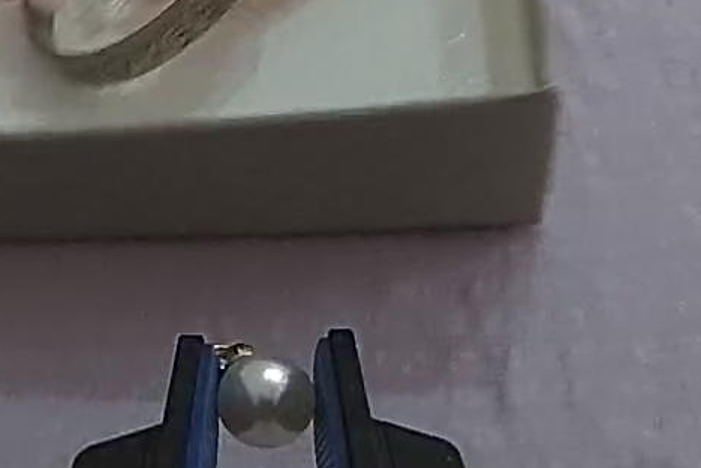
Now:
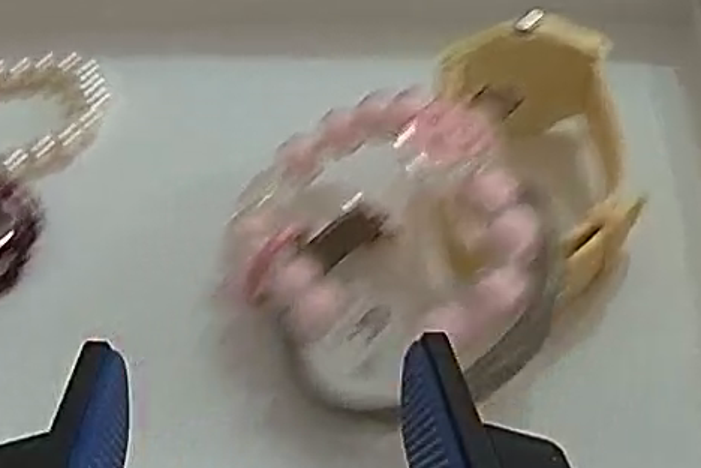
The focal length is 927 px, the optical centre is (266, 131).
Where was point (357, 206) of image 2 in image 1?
out of view
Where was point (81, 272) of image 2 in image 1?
out of view
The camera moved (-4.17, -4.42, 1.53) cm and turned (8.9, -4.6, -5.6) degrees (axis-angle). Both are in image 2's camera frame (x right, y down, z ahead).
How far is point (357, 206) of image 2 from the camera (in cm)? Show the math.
Same point in image 1: out of view, so can't triangulate
Depth by eye ≈ 22.8 cm
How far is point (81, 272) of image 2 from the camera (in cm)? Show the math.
Same point in image 1: out of view, so can't triangulate
Depth by eye ≈ 24.3 cm
